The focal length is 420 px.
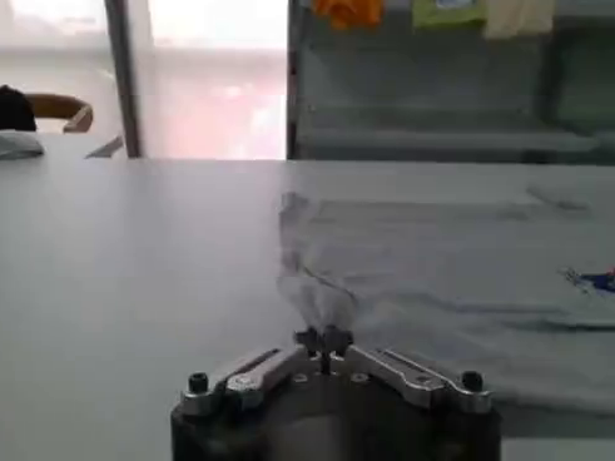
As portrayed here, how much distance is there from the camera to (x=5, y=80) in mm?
1705

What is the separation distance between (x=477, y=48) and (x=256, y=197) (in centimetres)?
130.4

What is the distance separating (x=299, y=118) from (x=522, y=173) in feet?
2.817

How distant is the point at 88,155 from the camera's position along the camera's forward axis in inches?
27.57

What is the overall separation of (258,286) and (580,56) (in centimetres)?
149.4

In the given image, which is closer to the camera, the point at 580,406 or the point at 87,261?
the point at 580,406

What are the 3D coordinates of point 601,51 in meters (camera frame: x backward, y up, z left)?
(-1.268, 0.539, -0.888)

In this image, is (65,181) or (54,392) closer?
(54,392)

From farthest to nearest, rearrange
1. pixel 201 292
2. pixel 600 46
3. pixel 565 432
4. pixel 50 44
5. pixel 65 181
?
pixel 50 44, pixel 600 46, pixel 65 181, pixel 201 292, pixel 565 432

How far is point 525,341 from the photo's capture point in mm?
273

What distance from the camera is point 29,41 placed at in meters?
1.650

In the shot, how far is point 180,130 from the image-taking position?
5.866 feet

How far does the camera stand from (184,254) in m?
0.391

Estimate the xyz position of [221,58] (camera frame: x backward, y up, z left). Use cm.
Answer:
(-166.6, 69.6, 35.1)

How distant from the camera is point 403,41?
146.2 cm

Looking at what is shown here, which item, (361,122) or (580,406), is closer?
(580,406)

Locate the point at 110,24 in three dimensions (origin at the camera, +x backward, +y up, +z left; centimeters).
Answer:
(-161.1, 81.4, 77.8)

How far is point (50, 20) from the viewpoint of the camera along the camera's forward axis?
162.2cm

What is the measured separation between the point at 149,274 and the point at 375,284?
0.194 m

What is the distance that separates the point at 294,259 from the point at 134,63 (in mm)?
1639

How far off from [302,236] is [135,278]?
16.8cm

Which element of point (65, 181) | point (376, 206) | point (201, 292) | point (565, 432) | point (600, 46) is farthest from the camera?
point (600, 46)

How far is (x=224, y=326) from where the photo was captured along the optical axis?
29.7 centimetres
